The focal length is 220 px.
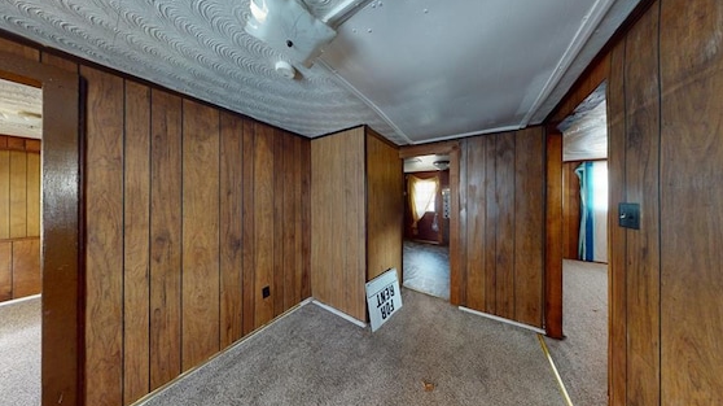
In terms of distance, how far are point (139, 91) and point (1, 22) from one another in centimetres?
48

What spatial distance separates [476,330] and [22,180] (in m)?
5.71

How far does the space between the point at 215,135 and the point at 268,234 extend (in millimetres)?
1012

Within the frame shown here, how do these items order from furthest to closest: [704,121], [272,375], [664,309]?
[272,375], [664,309], [704,121]

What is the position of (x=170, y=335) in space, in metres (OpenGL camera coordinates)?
(-1.33, -0.92, -1.67)

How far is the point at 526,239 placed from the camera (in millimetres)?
2088

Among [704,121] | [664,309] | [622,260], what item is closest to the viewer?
[704,121]

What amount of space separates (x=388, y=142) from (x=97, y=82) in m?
2.31

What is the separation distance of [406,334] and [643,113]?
2124 mm

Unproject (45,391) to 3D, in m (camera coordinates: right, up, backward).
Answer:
(-1.59, -0.95, -1.26)

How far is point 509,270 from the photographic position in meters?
2.17

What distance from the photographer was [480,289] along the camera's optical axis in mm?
2337

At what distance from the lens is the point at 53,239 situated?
48.9 inches

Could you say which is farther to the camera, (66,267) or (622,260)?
(66,267)

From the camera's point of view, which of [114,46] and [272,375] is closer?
[114,46]

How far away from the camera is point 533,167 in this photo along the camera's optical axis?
6.65 ft

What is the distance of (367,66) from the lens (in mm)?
1207

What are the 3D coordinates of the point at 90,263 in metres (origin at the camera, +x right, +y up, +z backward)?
(-1.53, -0.34, -1.37)

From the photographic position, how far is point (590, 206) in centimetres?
391

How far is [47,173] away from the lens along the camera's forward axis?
1.23 metres

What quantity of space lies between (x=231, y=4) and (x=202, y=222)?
1.52 meters

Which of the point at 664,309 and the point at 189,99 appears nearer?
the point at 664,309

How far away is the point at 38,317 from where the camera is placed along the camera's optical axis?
267 cm
